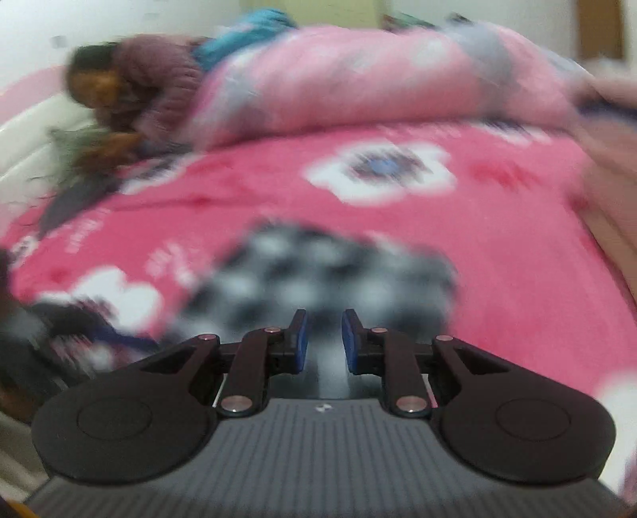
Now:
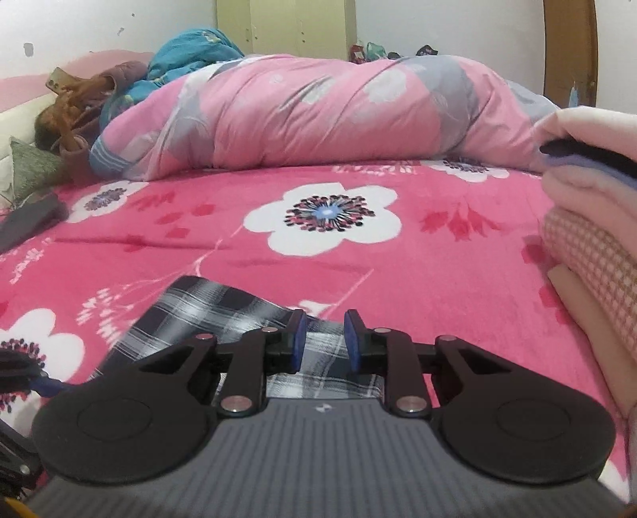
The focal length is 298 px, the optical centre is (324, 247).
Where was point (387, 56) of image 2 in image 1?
[418, 24]
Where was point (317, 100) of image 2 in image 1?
[364, 69]
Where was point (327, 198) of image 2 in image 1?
[383, 156]
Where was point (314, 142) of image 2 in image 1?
[365, 106]
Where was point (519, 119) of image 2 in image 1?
[554, 83]
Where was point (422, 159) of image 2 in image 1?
[466, 121]
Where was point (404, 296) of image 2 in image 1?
[461, 234]
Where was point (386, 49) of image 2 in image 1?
[420, 19]
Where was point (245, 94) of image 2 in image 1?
[295, 65]
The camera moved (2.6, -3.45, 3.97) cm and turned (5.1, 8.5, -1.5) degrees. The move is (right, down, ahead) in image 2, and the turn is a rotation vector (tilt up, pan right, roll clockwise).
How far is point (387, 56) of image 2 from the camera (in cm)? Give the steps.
Match in image 1: (418, 24)
Lens distortion: too large to triangulate
Estimated depth ≈ 199.8 cm
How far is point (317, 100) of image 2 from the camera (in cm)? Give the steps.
Match in image 1: (364, 69)
Lens distortion: too large to triangulate
Estimated depth ≈ 59.1 cm
